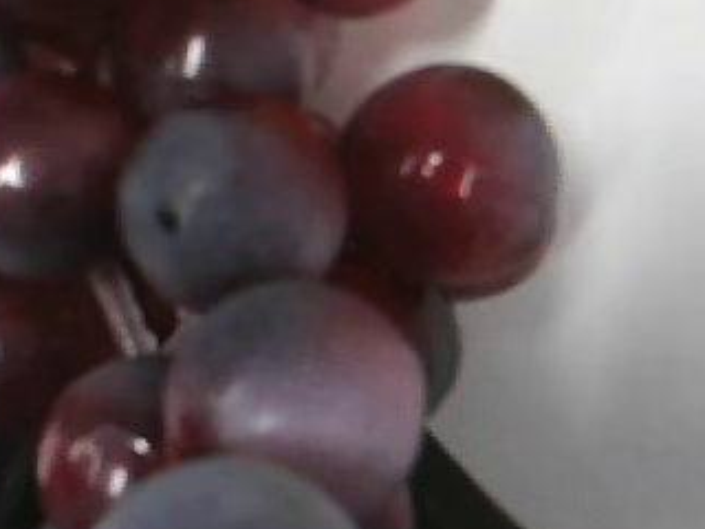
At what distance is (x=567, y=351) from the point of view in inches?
5.23

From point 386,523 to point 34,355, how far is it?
42 millimetres

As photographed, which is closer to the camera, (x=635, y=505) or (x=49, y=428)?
(x=49, y=428)

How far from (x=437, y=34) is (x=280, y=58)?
2.3 centimetres

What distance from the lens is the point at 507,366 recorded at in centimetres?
13.4

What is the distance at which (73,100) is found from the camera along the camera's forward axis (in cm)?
10.5

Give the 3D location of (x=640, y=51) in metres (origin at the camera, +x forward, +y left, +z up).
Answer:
(0.127, -0.032, 0.024)

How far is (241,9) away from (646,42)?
4.6 cm

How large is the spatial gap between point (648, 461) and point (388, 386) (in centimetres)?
5.5

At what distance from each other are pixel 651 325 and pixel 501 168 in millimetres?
33

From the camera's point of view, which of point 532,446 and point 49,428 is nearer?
point 49,428

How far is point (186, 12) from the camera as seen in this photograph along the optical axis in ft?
0.369

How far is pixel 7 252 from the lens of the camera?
10.4cm

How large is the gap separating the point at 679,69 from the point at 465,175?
0.033 metres

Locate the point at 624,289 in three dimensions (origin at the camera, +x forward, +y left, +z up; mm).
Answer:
(131, -31, -3)

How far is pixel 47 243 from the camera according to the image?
10.4cm

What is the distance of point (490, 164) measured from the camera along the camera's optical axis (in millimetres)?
110

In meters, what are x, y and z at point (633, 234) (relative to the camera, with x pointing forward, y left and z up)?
(0.130, -0.032, 0.003)

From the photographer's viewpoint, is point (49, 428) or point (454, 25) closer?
point (49, 428)

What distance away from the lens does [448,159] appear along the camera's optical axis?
11.0 cm

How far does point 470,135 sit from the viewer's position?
0.111m
